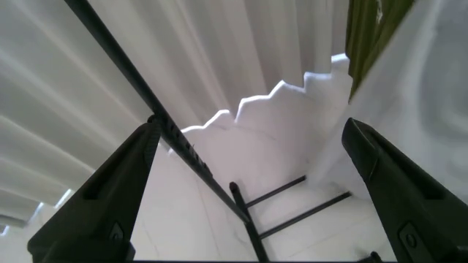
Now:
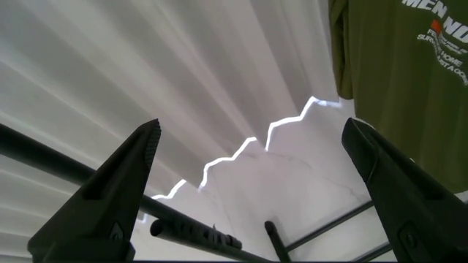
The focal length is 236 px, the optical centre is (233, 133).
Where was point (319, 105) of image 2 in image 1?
[286, 88]
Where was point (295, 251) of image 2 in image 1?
[253, 207]
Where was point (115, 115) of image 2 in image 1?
[98, 64]
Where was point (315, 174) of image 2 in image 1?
[277, 145]
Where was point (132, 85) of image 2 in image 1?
[120, 37]
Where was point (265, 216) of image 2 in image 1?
[230, 178]
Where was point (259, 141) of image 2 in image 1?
[232, 114]
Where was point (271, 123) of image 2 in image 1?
[242, 99]
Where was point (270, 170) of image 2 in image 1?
[237, 140]
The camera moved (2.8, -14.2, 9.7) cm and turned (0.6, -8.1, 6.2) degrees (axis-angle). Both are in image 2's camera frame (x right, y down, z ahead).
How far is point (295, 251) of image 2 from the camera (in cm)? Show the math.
Match in image 1: (253, 207)
Lens distortion: small
Corrected for the turn = (253, 207) rotated by (-0.6, 8.1, -6.2) degrees = (296, 207)
Disparity in y = 207 - 251 = -44 px
Pixels from centre = 207 - 133 = 74 px
Depth = (focal length × move down - pixels from centre × move ahead) / disparity = (236 × (-14.2) - 74 × 9.7) / (-44) = (-3351.2 - 717.8) / (-44) = -4069 / (-44) = 92.5 cm
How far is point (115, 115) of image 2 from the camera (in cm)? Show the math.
Match in image 1: (98, 64)
Lens distortion: small
Corrected for the turn = (98, 64) rotated by (-0.6, 8.1, -6.2) degrees = (134, 83)
Disparity in y = 83 - 115 = -32 px
Pixels from centre = 83 - 133 = -50 px
Depth = (focal length × move down - pixels from centre × move ahead) / disparity = (236 × (-14.2) - (-50) × 9.7) / (-32) = (-3351.2 - (-485)) / (-32) = -2866.2 / (-32) = 89.6 cm
